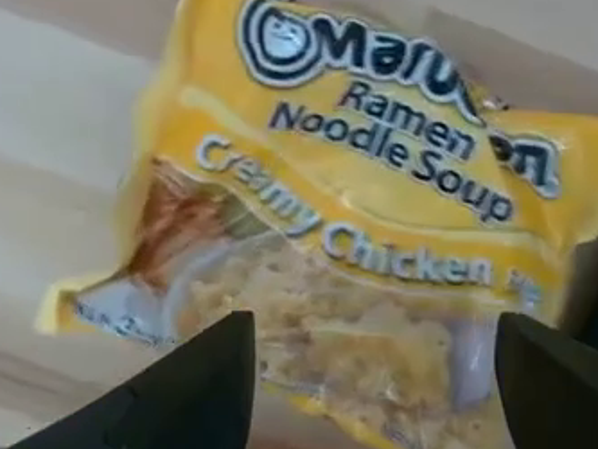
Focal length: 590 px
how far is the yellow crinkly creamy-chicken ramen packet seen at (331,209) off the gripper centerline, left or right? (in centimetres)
Left 1.0 cm.
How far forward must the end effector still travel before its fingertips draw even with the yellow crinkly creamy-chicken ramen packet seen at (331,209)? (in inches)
Approximately 1.5 in.
